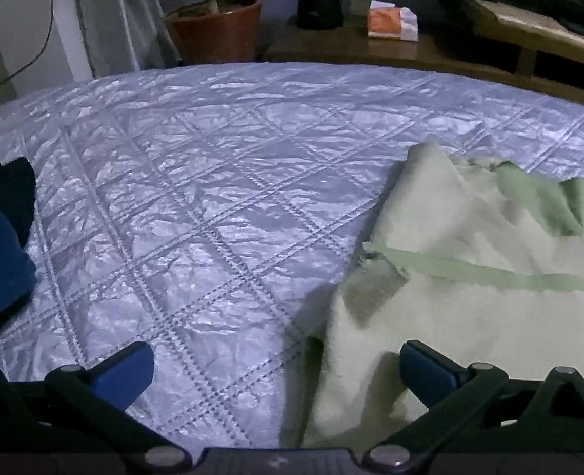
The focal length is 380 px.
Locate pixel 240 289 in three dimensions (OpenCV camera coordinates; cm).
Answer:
(-2.9, 2.9, 21.1)

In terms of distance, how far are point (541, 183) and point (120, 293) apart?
1.003 ft

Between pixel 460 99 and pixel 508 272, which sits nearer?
pixel 508 272

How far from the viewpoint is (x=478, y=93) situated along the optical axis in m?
0.361

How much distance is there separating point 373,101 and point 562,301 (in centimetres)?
24.6

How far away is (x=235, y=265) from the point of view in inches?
8.79

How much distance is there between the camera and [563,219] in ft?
0.730

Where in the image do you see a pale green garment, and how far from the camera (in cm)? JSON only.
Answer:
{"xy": [510, 266], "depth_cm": 19.9}

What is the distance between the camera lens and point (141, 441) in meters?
0.064

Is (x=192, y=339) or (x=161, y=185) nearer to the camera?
(x=192, y=339)

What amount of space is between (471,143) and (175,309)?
10.53 inches

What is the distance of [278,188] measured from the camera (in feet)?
0.876

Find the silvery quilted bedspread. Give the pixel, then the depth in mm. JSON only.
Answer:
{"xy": [198, 194], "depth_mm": 268}

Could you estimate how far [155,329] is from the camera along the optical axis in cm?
19.4

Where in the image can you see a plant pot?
[216, 27]

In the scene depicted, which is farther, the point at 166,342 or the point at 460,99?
the point at 460,99

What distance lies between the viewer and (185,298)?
20.8 cm

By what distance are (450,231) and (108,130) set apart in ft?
1.050

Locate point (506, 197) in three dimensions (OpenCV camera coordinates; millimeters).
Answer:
(151, -30, 240)

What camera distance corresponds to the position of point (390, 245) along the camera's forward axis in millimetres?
205
